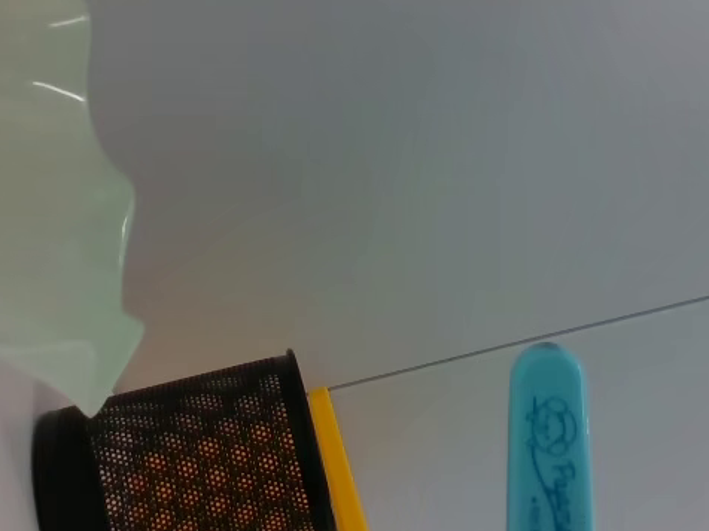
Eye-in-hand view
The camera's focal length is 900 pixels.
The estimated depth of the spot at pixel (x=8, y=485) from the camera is 30 centimetres.
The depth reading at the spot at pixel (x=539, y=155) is 49 centimetres.
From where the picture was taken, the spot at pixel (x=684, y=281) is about 58 centimetres away.
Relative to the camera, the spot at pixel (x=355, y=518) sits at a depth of 47 centimetres.
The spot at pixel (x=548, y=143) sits 49 centimetres from the camera.
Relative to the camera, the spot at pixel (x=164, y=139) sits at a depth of 43 centimetres.
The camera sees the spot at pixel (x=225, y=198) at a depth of 46 centimetres.
